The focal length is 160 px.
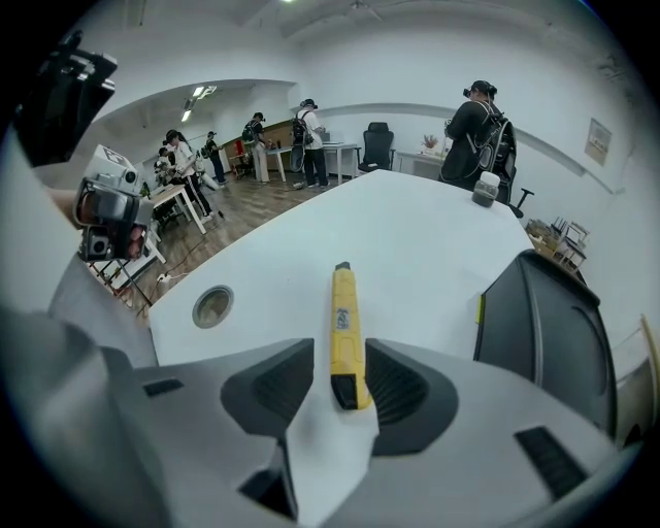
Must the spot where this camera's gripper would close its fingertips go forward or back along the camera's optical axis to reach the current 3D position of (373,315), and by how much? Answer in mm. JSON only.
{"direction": "forward", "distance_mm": 57}

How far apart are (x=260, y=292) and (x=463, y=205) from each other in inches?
22.32

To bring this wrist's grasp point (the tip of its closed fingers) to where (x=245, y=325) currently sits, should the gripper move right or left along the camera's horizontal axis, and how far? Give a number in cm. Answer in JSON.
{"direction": "left", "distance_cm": 9.5}

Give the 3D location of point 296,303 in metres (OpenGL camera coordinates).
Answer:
(-0.045, -0.050, -0.179)

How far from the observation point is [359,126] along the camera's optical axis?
2.270 metres

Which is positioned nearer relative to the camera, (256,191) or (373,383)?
(373,383)

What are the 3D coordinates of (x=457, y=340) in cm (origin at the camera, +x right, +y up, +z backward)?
(13.2, -8.4, -12.9)

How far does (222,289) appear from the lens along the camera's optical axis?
0.641ft

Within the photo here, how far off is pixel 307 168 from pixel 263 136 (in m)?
1.461

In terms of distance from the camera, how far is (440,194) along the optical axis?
0.438 m

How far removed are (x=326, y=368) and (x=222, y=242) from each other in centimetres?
202.5

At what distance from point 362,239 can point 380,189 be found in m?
0.284

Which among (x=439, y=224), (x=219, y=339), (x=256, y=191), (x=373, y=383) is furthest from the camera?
(x=256, y=191)

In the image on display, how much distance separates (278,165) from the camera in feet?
10.088

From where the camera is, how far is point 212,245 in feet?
5.228

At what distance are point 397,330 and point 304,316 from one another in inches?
4.00

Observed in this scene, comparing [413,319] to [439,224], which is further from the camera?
[439,224]

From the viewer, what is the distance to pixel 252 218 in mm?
2003

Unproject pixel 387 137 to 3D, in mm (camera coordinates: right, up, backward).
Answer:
(879, 2064, -2084)

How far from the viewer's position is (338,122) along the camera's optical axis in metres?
2.386

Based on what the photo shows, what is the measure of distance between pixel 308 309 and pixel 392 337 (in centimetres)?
9.5

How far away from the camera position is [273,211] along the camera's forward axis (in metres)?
2.077

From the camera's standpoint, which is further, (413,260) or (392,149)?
(392,149)

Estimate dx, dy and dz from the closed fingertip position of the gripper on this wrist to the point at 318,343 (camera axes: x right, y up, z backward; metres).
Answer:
(-0.009, -0.028, -0.037)

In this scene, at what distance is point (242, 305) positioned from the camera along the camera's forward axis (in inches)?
6.98

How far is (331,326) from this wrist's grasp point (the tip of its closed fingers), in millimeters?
43

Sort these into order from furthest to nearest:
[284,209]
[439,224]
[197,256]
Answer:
[284,209], [197,256], [439,224]
